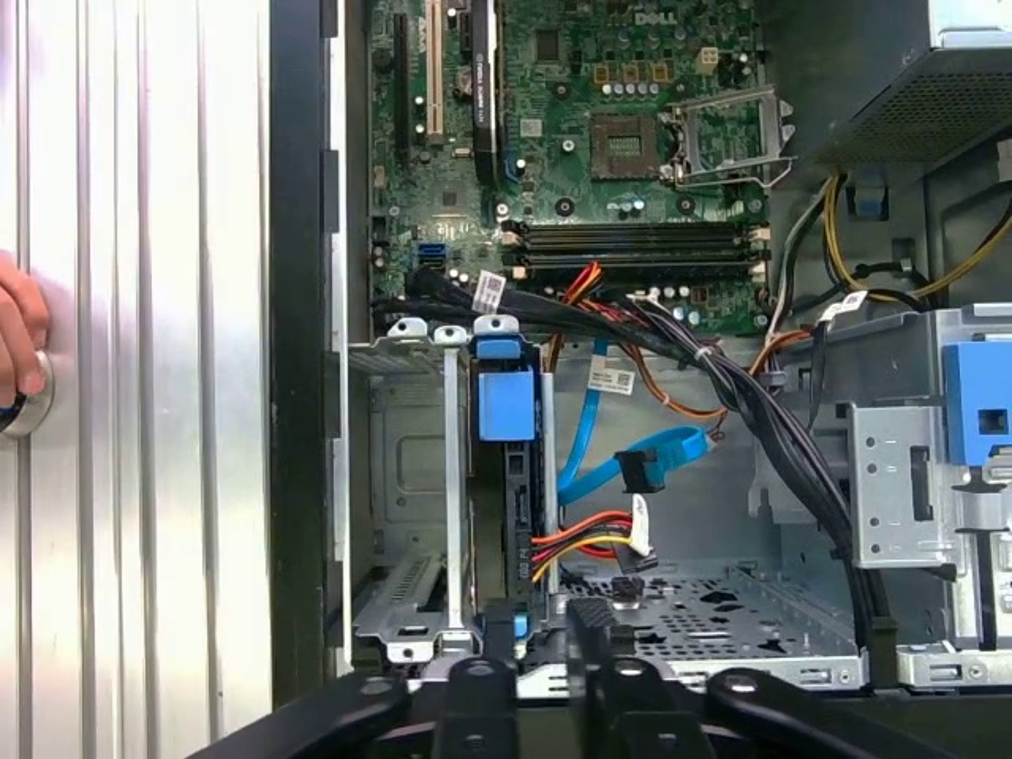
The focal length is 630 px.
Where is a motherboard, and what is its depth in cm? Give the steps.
Pixel: (557, 135)
Endpoints: (372, 167), (774, 167)
Apparent size = 774 − 372 = 402 px
True size ≈ 24.2 cm
Depth = focal length × true size ÷ apparent size = 630 × 24.2 ÷ 402 = 37.9 cm
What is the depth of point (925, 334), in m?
0.246
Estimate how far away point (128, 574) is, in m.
0.395
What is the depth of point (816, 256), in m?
0.396
